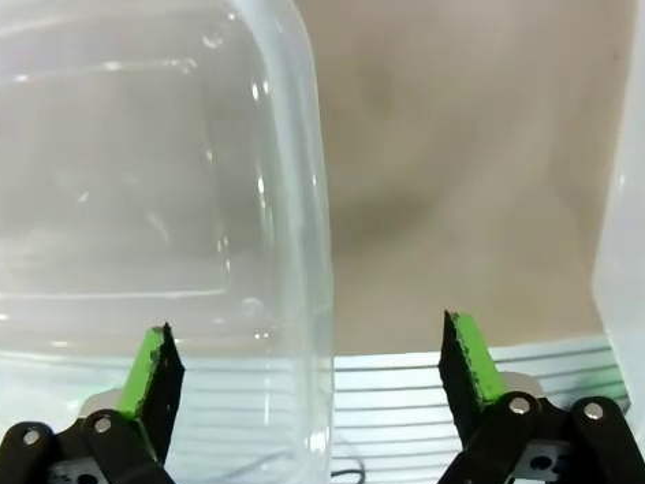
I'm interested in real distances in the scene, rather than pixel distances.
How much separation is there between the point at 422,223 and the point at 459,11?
90 mm

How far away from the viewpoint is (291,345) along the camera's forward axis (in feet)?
0.804

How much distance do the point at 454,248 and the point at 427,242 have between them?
13 millimetres

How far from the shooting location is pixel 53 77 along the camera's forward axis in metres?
0.174

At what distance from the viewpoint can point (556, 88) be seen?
17.9cm

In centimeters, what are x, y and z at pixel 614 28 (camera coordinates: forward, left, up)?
(16.4, -12.0, 8.5)

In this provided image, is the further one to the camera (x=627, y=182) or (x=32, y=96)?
(x=627, y=182)

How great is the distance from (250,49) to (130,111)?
0.055 meters

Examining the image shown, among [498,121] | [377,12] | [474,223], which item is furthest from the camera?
[474,223]

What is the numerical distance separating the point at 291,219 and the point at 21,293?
156 mm

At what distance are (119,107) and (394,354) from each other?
0.178m

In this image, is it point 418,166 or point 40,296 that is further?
point 40,296

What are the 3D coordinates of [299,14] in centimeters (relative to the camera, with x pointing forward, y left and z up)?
(16.6, 0.8, 8.2)

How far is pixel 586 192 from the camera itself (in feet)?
0.669

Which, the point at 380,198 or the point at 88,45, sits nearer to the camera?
the point at 88,45

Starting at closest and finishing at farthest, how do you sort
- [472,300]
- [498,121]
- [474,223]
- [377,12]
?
[377,12]
[498,121]
[474,223]
[472,300]

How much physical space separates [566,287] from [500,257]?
46 millimetres

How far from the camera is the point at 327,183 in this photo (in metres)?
0.201

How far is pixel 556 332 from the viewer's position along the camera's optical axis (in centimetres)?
24.9

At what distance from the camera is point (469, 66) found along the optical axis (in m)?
0.176

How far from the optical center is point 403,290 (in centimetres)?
23.1

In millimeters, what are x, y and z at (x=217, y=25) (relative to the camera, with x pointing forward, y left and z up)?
(167, 38, 79)

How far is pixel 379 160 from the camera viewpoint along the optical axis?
0.644 ft
